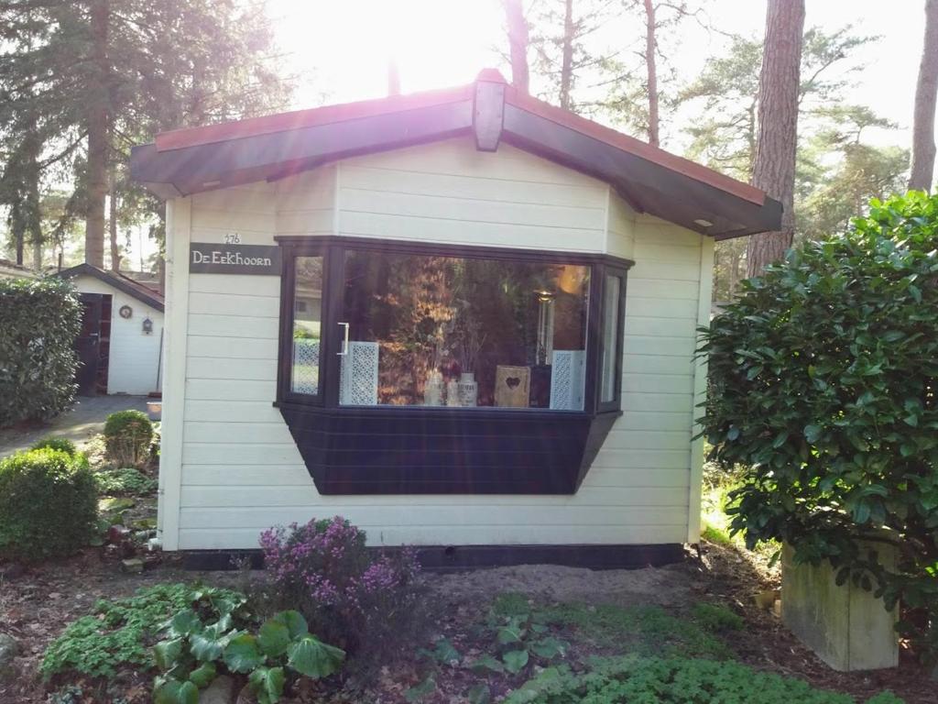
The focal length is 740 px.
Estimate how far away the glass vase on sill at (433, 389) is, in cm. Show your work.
Opposite edges: (433, 368), (433, 406)
Actual span ~ 25.1 cm
Apparent span = 406 - 368 = 38 px
Depth = focal length * actual span / apparent span = 740 * 25.1 / 38 = 488.8 cm
